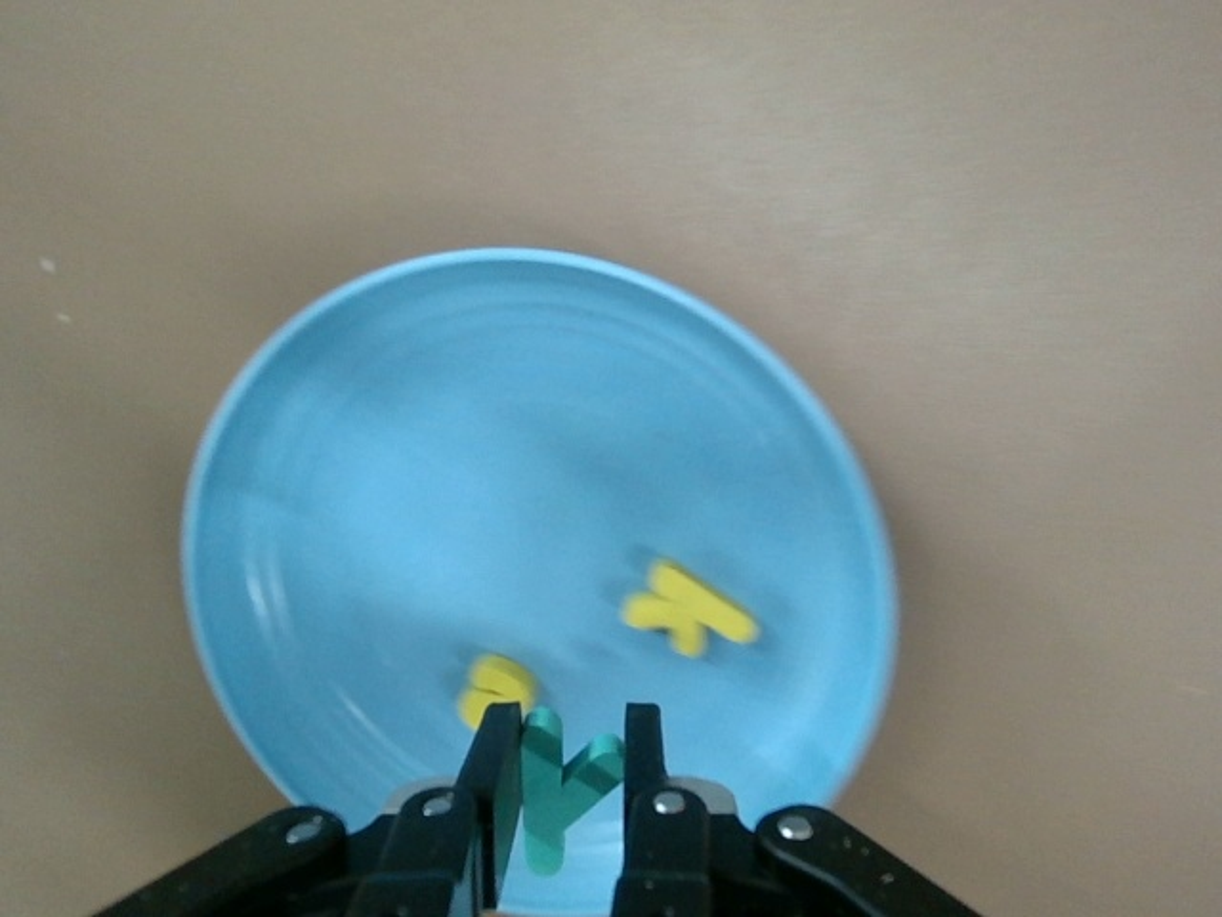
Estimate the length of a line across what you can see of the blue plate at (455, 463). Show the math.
True size ≈ 19.2 cm
Opposite edges: (183, 542), (882, 532)
Size in the image = √((882 - 183)² + (542 - 532)²) = 699 px
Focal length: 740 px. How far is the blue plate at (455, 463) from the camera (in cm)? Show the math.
Depth = focal length × true size / size in the image = 740 × 19.2 / 699 = 20.3 cm
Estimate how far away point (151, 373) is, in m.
0.228
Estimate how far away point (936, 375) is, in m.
0.199
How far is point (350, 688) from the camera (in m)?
0.236
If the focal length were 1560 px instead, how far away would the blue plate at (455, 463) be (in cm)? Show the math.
Depth = focal length × true size / size in the image = 1560 × 19.2 / 699 = 42.8 cm
